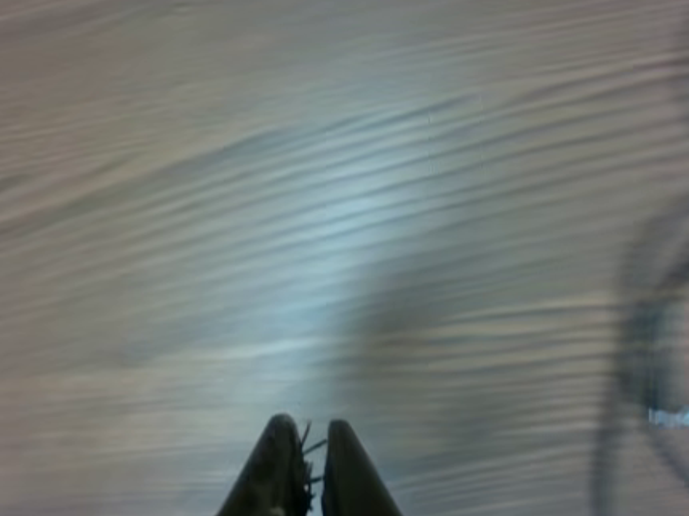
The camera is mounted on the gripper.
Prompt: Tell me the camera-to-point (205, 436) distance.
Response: 292 mm

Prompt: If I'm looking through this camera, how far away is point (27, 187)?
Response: 298 mm

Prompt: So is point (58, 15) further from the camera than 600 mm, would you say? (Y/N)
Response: N

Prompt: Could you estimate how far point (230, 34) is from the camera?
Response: 295 mm

